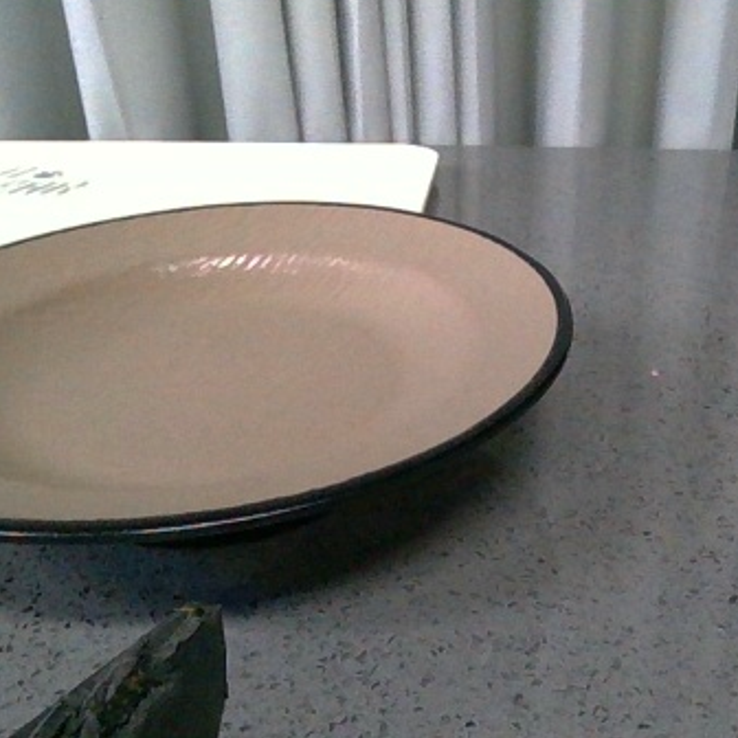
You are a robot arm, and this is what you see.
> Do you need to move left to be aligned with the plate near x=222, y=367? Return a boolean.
true
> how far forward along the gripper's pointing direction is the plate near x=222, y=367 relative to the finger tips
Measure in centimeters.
19.8
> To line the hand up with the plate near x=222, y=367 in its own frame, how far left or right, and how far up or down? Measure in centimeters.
left: 10.2 / down: 6.2
